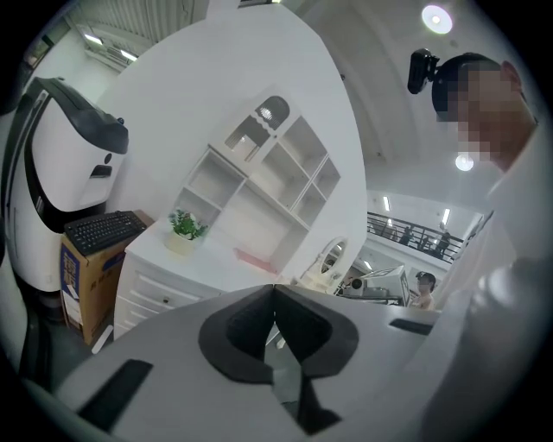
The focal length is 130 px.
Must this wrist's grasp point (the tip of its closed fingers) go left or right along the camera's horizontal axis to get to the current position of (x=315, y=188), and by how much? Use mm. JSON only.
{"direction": "right", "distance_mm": 325}

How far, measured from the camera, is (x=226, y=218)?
0.959 metres

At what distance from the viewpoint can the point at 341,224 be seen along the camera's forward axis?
5.582 feet

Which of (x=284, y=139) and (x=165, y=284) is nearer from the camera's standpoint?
(x=165, y=284)

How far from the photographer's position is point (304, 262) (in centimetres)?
150.2

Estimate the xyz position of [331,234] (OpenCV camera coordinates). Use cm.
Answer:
(72.7, 16.5, 162.0)

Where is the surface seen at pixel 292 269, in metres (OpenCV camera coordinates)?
(0.192, 0.544, 1.418)

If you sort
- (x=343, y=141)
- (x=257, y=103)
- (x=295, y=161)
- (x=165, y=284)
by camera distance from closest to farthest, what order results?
(x=165, y=284), (x=257, y=103), (x=295, y=161), (x=343, y=141)

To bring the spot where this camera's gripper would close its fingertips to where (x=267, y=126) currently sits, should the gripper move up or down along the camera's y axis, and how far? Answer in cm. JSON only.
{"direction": "up", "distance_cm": 64.1}

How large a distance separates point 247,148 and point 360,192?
1.855 metres

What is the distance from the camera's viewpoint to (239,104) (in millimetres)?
770

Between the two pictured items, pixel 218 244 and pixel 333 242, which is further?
pixel 333 242

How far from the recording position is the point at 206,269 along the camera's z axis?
0.537m

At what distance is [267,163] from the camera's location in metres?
0.994

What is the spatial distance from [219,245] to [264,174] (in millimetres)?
651

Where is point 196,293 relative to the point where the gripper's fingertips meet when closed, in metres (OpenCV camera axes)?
(-0.317, 0.231, 0.319)

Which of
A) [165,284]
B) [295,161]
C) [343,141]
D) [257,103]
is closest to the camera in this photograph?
[165,284]

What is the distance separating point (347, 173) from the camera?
1.520 m

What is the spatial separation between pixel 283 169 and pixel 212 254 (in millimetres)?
842

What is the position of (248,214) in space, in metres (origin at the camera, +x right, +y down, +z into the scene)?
(-0.217, -0.058, 1.033)

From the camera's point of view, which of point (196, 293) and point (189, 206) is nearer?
point (196, 293)

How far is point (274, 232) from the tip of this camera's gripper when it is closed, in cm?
108.4

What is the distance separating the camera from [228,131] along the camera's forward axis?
61.0cm

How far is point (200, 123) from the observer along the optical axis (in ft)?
2.287

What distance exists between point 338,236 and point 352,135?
1.394m

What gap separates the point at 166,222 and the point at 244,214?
55.6 centimetres

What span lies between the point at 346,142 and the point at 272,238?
1.510 m
